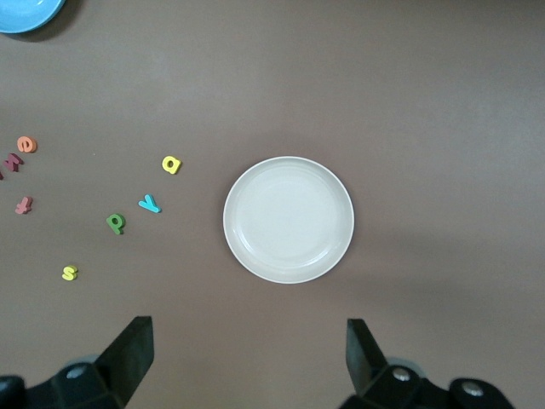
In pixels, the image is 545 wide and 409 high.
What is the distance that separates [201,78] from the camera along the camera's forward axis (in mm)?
498

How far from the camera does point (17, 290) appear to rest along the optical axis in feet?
1.925

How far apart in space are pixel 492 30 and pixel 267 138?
35.1cm

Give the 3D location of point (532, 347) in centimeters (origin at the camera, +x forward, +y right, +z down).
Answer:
(53.5, 42.2, 23.1)

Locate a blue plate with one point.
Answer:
[26,11]

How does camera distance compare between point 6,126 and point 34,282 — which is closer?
point 6,126

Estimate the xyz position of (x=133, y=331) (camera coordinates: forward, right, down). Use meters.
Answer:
(0.132, -0.057, 0.050)

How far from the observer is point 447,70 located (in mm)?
472

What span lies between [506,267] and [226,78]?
0.525 m

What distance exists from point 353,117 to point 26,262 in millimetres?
609

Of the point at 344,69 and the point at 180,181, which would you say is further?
the point at 180,181

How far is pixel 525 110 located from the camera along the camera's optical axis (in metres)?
0.474

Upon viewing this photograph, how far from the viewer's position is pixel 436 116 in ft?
1.588

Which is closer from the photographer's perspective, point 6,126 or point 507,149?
point 507,149

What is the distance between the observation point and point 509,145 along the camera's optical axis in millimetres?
484

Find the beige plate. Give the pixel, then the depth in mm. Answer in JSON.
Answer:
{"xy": [289, 219], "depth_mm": 522}

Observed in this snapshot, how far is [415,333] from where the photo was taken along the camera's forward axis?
0.546 m

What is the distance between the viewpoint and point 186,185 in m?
0.530

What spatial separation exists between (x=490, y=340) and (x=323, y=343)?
0.275 metres
